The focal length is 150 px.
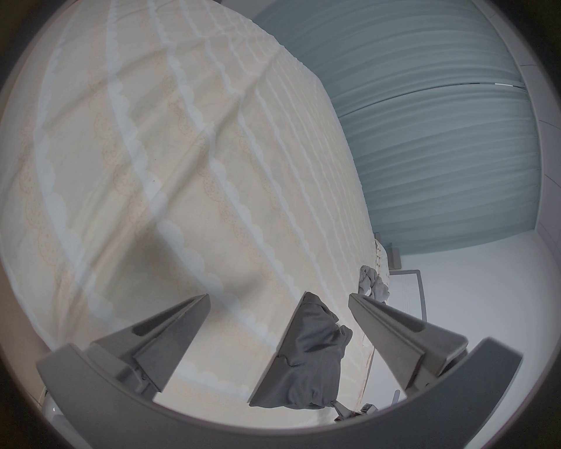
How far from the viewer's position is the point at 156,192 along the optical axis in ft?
0.324

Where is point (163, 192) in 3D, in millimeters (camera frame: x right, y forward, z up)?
(-93, 102, 26)

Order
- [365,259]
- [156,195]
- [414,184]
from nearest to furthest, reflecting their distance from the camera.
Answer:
[156,195], [365,259], [414,184]

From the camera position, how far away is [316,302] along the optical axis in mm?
228

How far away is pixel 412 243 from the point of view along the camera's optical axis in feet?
4.586

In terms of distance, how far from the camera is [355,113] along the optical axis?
107.7 centimetres

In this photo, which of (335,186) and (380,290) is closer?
(335,186)

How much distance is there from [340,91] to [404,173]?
946 millimetres

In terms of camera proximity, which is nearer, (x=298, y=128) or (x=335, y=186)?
(x=298, y=128)

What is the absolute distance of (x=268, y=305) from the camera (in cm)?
17.6

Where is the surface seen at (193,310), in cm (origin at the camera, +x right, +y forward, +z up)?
(-4.8, 7.0, -4.7)

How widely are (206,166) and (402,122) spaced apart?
1.588 meters

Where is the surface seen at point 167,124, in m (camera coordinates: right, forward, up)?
(-0.107, 0.107, 0.095)

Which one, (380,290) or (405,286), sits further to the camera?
(405,286)

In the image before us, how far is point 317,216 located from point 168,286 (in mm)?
288

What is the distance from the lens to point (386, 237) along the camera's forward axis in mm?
1552

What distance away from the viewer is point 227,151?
0.160m

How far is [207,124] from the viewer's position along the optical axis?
13.2 cm

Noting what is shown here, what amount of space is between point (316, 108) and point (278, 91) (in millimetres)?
322

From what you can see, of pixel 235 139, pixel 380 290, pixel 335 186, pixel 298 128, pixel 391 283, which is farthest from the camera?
pixel 391 283

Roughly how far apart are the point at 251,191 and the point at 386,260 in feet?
4.819

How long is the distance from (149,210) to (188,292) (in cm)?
7.3

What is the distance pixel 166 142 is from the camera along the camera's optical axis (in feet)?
0.351
